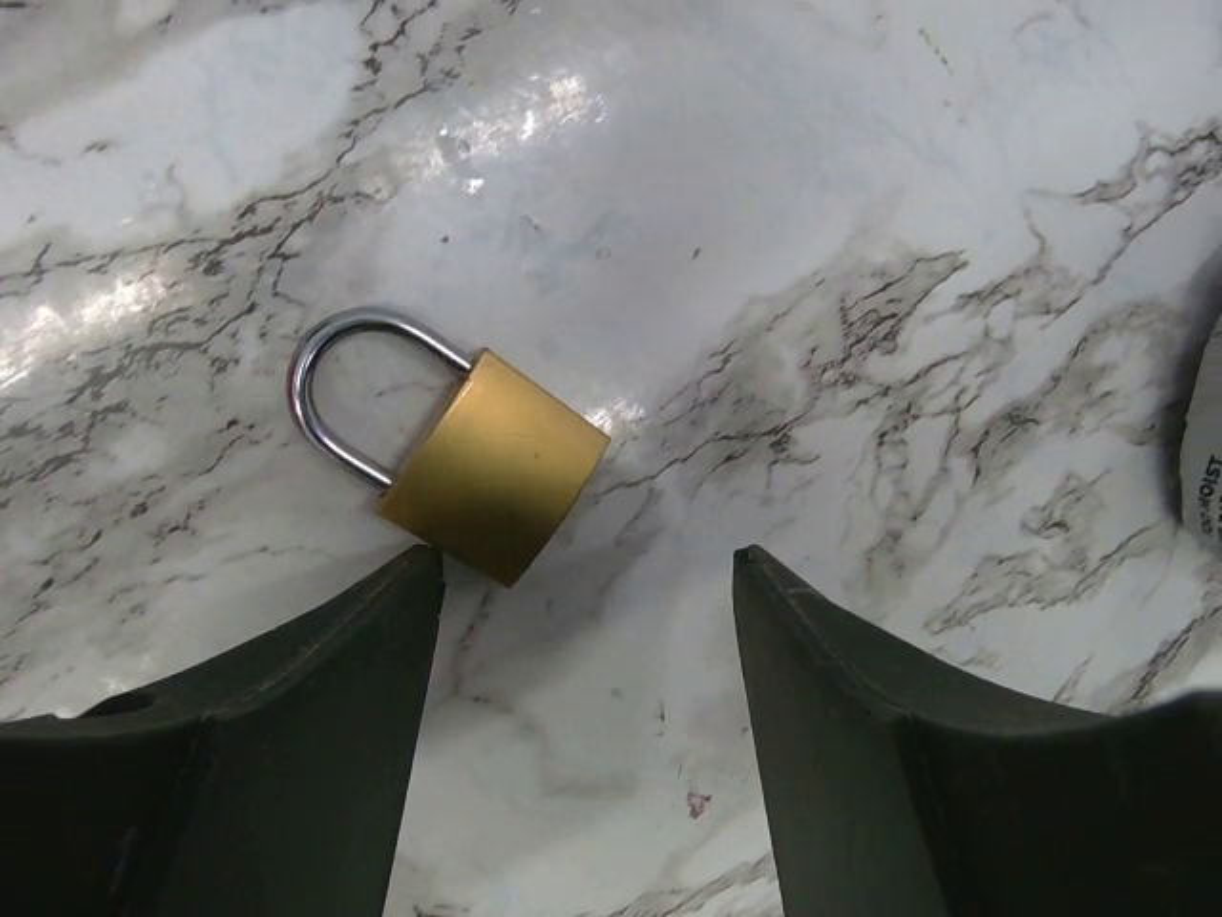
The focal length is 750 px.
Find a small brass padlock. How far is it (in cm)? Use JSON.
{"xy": [489, 486], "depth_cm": 14.6}
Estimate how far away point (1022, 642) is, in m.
0.226
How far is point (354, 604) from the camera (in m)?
0.111
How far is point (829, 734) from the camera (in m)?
0.081
